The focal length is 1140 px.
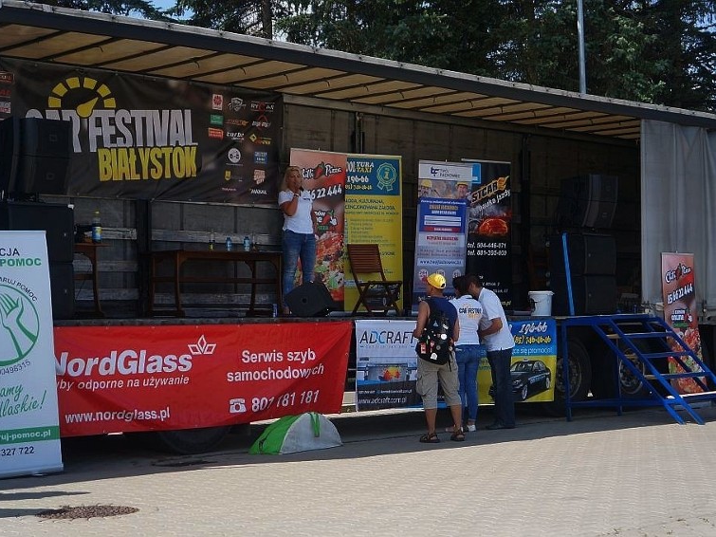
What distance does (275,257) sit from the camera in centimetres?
1364

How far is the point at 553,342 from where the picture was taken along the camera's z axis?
45.3ft

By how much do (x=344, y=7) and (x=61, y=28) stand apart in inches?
709

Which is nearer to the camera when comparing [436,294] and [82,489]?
[82,489]

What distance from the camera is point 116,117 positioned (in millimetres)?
12849

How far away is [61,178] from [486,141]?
7.77m

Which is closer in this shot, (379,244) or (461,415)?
(461,415)

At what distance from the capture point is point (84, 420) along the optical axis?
10002 mm

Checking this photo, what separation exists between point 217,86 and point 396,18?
14.2 meters

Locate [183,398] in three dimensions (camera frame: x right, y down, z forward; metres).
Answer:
(-1.62, 1.21, 10.60)

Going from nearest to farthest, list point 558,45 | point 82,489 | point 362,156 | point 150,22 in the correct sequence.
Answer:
point 82,489 → point 150,22 → point 362,156 → point 558,45

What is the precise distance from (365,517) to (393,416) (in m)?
7.10

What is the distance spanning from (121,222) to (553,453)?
5564mm

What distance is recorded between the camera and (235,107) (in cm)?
1396

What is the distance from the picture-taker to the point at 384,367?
40.4 ft

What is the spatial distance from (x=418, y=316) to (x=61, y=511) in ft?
16.2

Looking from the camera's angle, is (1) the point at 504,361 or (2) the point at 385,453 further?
(1) the point at 504,361

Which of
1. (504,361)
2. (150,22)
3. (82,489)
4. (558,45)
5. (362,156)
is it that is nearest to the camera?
(82,489)

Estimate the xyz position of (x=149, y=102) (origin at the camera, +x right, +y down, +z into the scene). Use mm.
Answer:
(-2397, -1901, 13112)

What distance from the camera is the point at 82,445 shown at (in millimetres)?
11819

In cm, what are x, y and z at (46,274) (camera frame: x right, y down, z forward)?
(-261, 5, 959)

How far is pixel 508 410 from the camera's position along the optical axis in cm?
1301

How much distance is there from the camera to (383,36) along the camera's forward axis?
2606cm
